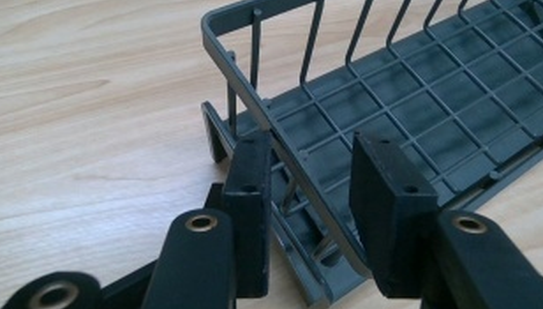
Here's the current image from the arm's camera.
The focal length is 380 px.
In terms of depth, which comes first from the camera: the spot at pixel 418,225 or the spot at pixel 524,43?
The spot at pixel 418,225.

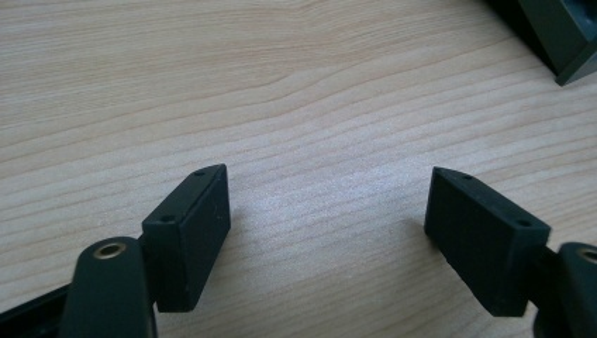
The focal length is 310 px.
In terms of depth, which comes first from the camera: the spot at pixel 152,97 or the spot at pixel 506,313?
The spot at pixel 506,313.

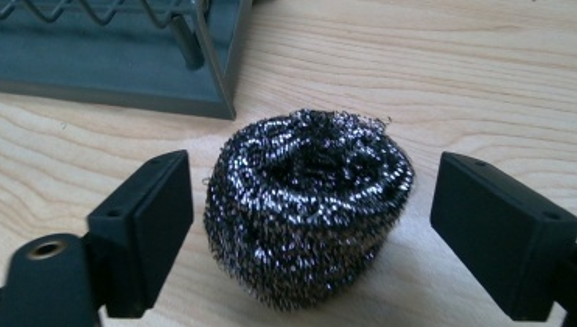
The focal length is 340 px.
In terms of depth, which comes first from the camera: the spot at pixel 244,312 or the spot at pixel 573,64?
The spot at pixel 244,312.

